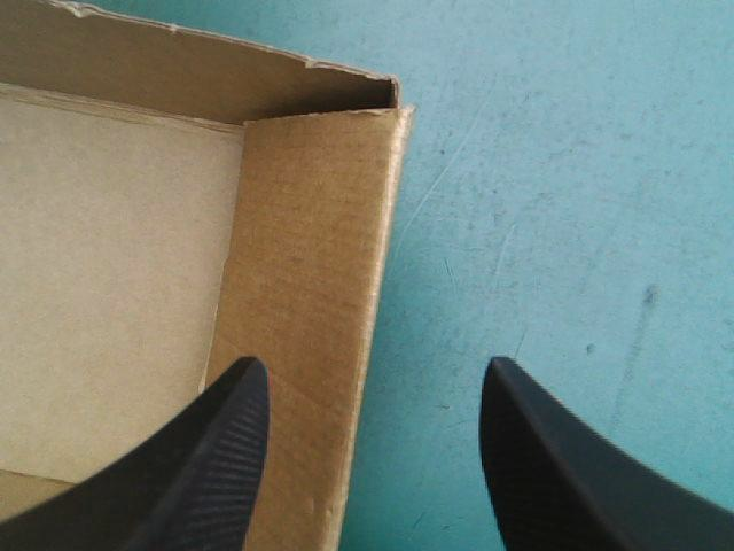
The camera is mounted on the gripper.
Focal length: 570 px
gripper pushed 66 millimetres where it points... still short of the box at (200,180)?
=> Yep.
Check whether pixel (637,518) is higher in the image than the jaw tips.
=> Nope.
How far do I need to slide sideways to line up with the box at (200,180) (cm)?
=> Left: 7.6 centimetres.
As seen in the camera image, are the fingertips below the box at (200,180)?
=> Yep.
